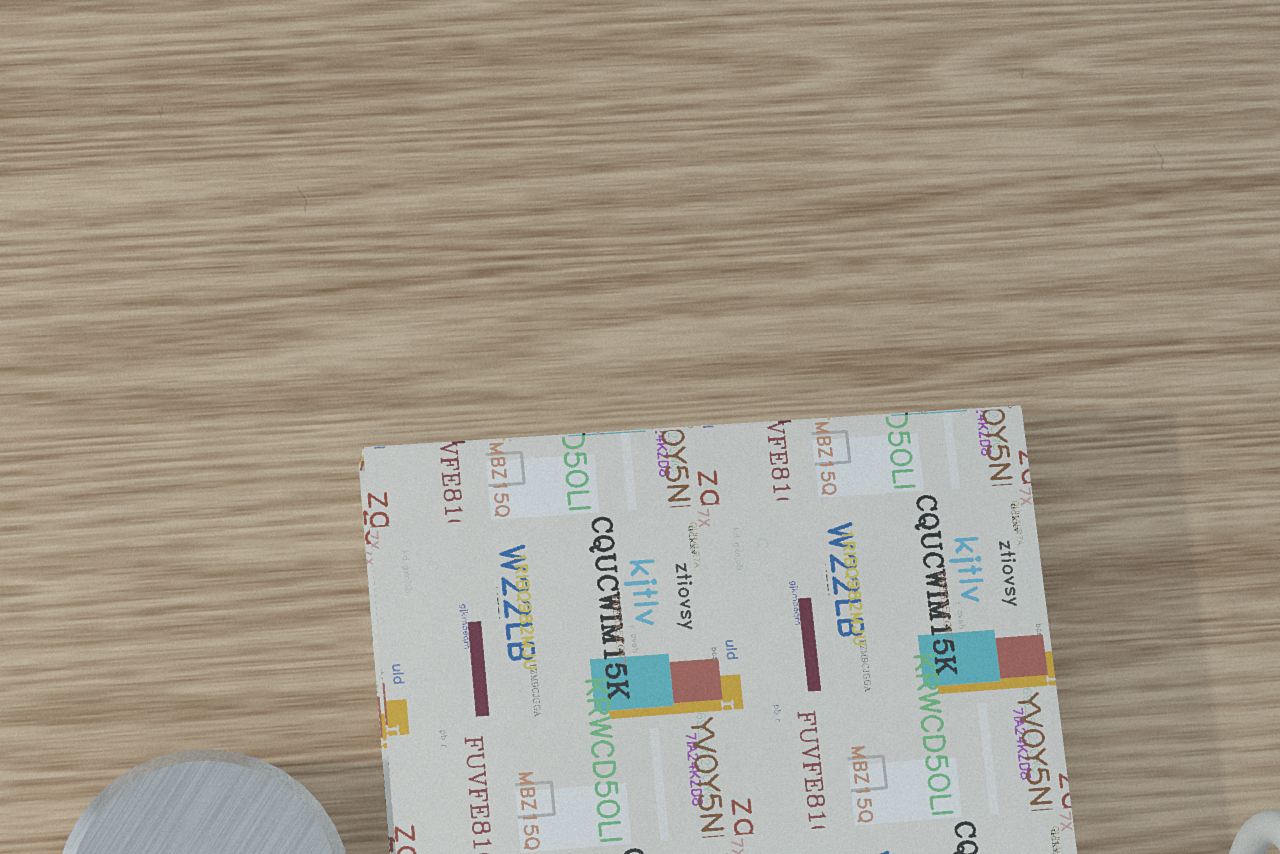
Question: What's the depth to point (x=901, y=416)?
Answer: Somewhere near 108.2 cm.

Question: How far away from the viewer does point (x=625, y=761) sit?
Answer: I'd estimate 104.5 cm.

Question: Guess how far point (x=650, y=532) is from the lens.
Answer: Point (x=650, y=532) sits about 106.3 cm away.

